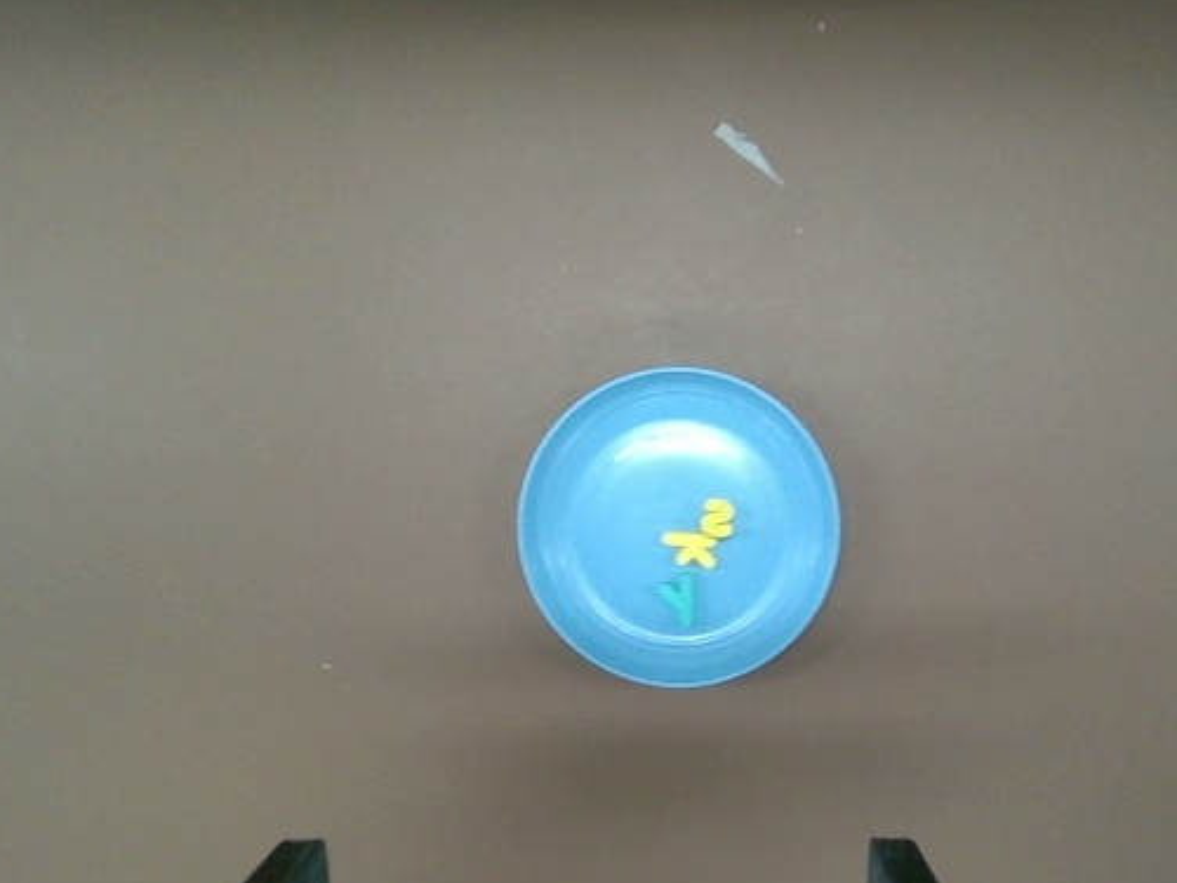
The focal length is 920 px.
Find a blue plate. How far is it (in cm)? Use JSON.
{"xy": [681, 505], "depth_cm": 57.7}
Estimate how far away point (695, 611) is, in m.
0.580
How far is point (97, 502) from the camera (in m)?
0.604
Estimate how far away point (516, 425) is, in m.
0.588
